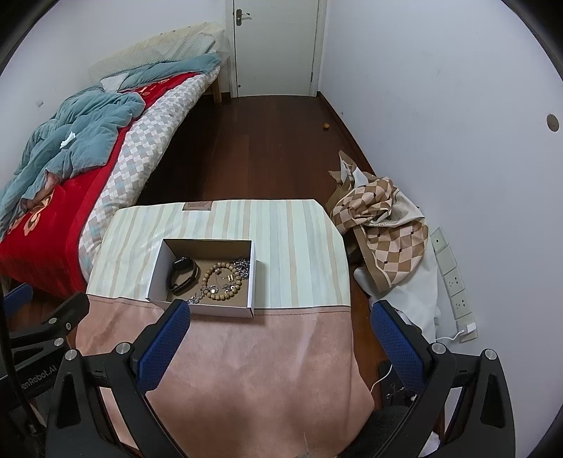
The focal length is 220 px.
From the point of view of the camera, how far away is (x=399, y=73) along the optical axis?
27.24 inches

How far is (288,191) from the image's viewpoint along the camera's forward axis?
3.834ft

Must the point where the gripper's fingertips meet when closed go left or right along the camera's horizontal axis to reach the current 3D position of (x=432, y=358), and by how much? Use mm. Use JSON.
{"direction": "right", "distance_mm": 57}

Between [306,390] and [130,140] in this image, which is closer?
[306,390]

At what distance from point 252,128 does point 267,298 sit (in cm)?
152.3

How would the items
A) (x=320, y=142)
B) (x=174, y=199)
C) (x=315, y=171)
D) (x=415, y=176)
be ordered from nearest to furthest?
(x=415, y=176), (x=174, y=199), (x=315, y=171), (x=320, y=142)

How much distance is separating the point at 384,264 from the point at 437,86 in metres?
0.734

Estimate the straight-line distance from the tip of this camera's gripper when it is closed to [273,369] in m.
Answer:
0.259

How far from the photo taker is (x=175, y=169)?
1246mm

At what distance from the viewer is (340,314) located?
0.373m

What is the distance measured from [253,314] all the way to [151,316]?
0.675 feet

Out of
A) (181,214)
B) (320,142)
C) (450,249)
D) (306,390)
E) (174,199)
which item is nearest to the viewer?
(306,390)

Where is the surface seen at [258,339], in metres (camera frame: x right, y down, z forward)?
(-0.038, 0.171, 0.343)

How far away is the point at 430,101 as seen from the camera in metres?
0.575

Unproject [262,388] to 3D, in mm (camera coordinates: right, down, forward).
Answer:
(-29, 245, 295)

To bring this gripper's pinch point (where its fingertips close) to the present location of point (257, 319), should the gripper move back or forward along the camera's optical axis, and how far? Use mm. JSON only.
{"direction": "forward", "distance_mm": 234}

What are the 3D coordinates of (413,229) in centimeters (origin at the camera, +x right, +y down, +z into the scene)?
(49.3, -3.8, 69.7)

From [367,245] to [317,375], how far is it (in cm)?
53.3

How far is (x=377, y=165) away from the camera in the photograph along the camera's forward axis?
1.121m

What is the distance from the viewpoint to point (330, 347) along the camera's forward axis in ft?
1.110

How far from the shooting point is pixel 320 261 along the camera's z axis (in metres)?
0.429

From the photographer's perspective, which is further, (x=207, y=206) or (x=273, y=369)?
(x=207, y=206)

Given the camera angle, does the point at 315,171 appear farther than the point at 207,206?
Yes

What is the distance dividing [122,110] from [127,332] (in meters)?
0.889

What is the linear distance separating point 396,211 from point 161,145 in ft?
3.182

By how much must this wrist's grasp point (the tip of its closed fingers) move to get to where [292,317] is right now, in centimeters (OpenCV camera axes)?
(2.0, 10.2, 23.8)

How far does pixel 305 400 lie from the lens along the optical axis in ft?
0.936
